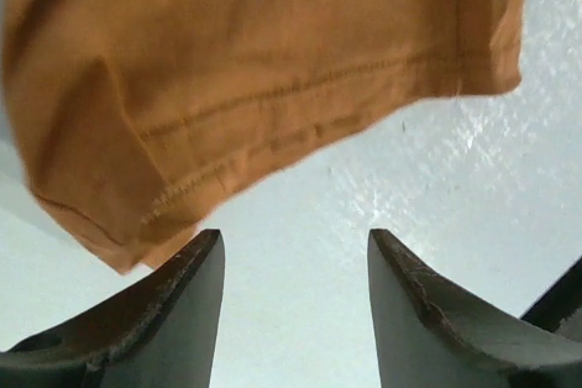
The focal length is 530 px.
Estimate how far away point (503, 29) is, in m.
0.200
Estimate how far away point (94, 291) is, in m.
0.199
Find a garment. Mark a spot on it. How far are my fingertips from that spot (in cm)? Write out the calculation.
Where the fingertips would meet: pixel (293, 242), depth ≈ 14.9 cm
Garment: pixel (242, 11), depth ≈ 16.7 cm
Ahead = object depth - fingertip depth = 16.7 - 14.9 = 1.8 cm
Right of the fingertips ≈ -1.6 cm
Down from the fingertips ≈ -7.0 cm
Total distance = √(ahead² + right² + down²) = √(1.8² + (-1.6)² + (-7.0)²) = 7.4 cm
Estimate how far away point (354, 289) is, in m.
0.249
